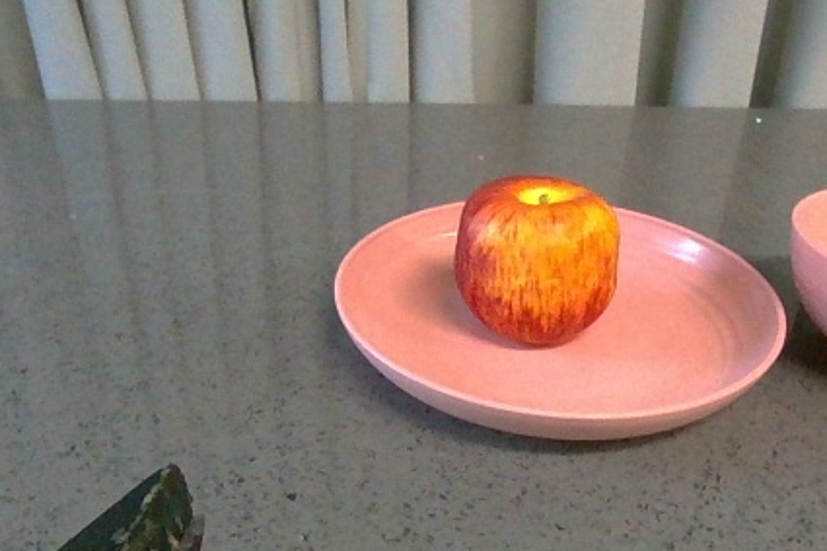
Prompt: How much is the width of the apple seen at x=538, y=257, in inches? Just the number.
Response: 2.6

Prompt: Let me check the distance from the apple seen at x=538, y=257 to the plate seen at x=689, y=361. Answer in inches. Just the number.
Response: 3.3

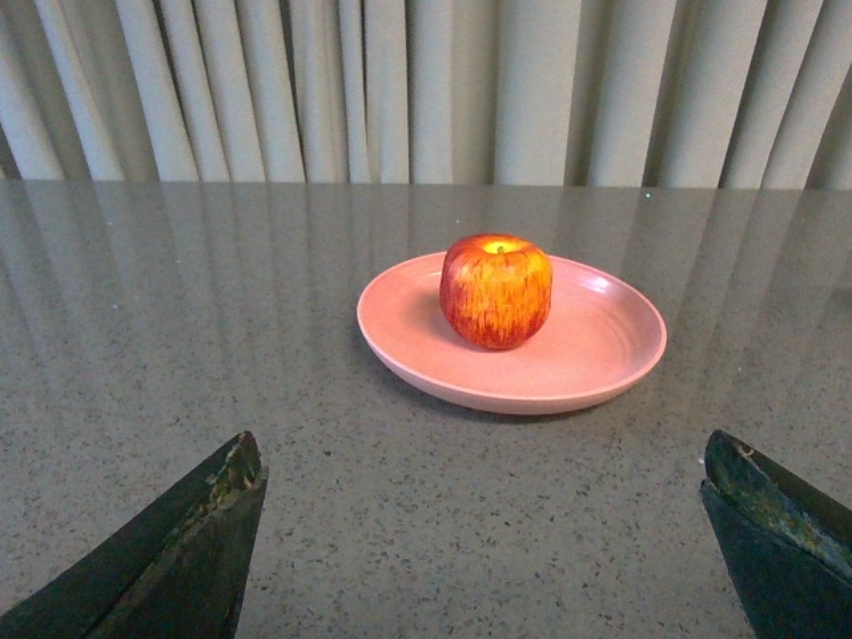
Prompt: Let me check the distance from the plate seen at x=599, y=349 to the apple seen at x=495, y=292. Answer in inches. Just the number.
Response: 3.4

